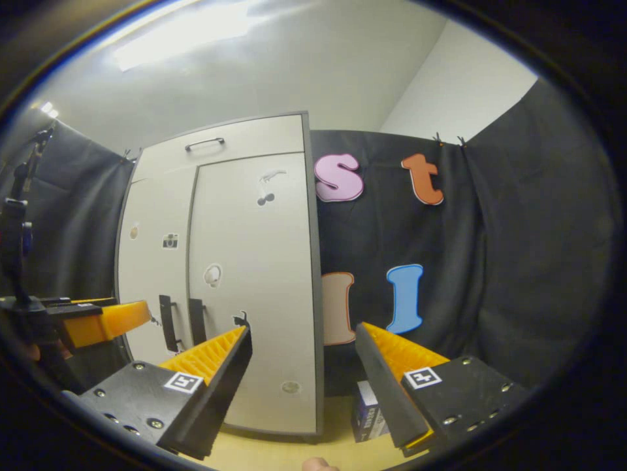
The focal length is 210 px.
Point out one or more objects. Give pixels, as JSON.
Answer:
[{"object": "small box", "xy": [368, 412]}]

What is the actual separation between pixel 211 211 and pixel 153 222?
0.19 metres

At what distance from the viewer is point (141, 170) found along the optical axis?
45.0 centimetres

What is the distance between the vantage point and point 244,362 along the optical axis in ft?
0.37

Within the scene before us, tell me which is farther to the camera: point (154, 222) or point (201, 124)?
point (201, 124)

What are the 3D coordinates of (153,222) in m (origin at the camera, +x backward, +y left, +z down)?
(-0.418, 0.410, -0.042)

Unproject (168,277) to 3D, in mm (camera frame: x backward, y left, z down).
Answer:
(-384, 332, 108)

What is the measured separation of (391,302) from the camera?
696 millimetres

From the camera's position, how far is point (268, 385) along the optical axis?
1.037 feet

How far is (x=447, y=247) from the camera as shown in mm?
703

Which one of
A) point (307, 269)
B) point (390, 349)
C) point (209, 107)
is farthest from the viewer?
point (209, 107)

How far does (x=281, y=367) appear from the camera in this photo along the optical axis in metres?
0.33

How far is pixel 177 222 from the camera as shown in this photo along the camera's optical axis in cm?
41.6

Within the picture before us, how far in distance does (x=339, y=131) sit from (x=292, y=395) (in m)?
1.16

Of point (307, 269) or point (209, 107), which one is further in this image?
point (209, 107)

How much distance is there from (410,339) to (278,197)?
75.3 centimetres

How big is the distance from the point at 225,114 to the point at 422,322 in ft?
7.46

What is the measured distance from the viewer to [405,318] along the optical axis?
676mm
